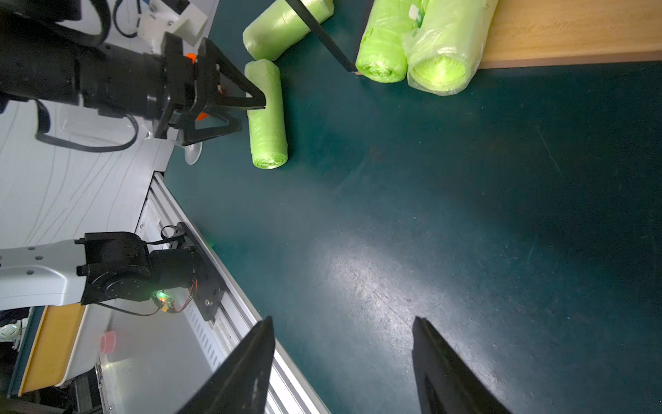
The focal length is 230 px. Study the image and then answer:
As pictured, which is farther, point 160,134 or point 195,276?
point 195,276

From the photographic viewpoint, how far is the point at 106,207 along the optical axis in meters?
0.55

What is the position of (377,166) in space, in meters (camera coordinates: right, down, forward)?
(0.048, -0.038, 0.258)

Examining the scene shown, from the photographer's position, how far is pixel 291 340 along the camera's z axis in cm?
29.5

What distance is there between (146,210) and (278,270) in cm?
50.0

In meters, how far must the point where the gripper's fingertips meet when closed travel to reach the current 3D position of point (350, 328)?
0.17

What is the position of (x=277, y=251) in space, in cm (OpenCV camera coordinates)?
(-8.0, 6.2, 32.7)

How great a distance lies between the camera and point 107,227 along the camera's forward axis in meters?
0.57

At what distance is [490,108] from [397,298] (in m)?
0.18

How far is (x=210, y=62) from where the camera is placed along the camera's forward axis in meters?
0.23

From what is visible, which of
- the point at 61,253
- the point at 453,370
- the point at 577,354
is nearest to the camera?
the point at 453,370

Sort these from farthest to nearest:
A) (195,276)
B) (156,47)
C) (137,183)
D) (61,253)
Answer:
(137,183), (195,276), (61,253), (156,47)

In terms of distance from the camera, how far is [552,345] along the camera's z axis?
166mm

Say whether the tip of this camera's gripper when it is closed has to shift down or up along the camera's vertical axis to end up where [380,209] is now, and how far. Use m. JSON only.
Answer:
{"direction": "up", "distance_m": 0.045}

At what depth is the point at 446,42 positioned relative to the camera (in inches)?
6.65

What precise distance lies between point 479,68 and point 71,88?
1.155 ft

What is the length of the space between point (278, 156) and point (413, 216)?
18.9 cm

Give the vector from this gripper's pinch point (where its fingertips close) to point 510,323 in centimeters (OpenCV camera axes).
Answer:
(13.1, 3.6, 8.5)

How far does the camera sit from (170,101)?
0.713 feet

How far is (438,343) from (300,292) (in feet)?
0.79

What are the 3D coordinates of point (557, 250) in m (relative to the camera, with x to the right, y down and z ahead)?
(0.164, 0.032, 0.170)

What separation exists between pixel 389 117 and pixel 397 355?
22.8 centimetres

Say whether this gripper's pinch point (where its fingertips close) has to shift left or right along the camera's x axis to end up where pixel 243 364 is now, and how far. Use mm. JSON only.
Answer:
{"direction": "left", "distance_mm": 32}

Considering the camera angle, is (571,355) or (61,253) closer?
(571,355)

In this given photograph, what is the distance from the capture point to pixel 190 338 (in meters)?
0.41

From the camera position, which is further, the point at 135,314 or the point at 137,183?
the point at 137,183

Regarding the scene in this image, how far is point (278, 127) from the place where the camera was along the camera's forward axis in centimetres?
31.5
